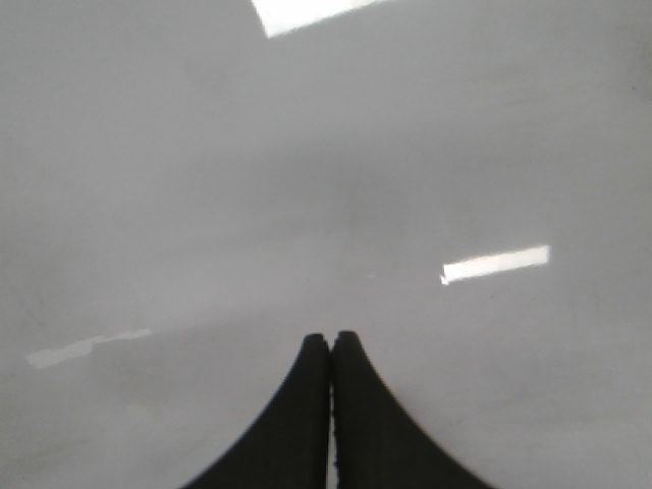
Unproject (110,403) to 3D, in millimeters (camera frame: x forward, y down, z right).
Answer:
(213, 72, -93)

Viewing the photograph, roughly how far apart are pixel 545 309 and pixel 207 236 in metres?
0.134

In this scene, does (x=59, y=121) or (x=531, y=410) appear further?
(x=59, y=121)

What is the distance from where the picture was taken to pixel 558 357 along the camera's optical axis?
185 millimetres

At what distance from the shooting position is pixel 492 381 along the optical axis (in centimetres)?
18.9

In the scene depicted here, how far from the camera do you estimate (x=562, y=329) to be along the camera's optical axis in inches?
7.27

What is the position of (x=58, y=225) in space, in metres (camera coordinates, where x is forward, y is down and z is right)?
(0.216, -0.004, -0.116)

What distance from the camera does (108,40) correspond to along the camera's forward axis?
211 millimetres

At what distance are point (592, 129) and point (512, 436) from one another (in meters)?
0.117

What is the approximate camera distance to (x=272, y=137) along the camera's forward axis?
0.201 m

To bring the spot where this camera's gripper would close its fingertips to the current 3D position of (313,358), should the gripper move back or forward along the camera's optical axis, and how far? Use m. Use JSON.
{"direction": "back", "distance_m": 0.019}

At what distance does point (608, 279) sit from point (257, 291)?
13.2 cm

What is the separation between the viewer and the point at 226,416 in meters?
0.206

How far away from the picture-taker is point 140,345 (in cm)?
21.1

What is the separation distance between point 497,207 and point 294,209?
0.078 meters

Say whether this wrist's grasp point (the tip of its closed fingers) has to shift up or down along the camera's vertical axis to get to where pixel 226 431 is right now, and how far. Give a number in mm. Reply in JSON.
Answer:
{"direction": "down", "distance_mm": 49}

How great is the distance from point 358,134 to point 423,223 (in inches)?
1.69

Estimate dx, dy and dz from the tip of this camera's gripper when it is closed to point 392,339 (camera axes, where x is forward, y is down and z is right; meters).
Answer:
(0.078, 0.010, 0.024)

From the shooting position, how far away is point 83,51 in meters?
0.213

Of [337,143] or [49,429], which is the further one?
[49,429]

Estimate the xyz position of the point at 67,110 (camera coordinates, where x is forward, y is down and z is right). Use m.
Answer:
(0.214, -0.053, -0.112)

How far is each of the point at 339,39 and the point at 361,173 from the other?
53 millimetres

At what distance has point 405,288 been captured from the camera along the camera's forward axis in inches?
7.61

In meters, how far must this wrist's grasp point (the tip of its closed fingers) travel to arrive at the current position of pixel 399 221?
0.088

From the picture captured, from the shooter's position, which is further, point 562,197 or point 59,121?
point 59,121
